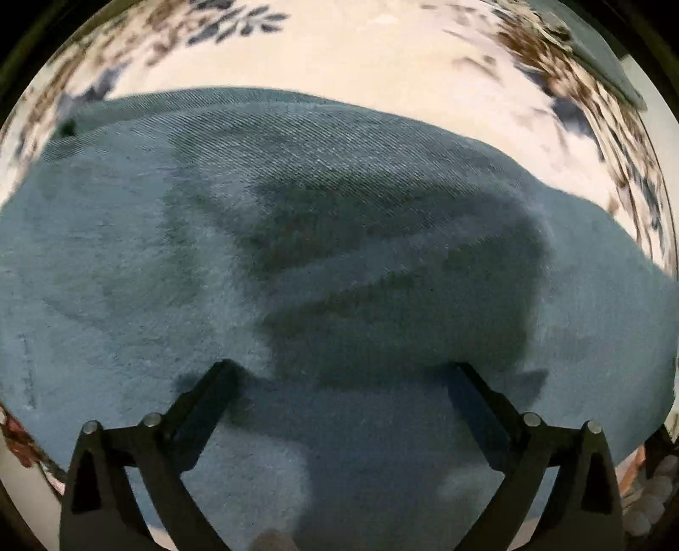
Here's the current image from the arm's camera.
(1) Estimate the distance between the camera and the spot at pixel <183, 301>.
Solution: 3.7 inches
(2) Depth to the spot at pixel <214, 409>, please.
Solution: 3.3 inches
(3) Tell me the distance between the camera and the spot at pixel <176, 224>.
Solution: 3.6 inches
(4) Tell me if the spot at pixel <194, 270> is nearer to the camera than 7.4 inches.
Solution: yes
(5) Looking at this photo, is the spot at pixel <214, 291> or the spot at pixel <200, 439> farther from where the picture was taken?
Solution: the spot at pixel <214, 291>
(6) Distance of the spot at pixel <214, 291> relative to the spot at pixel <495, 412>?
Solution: 4.3 inches
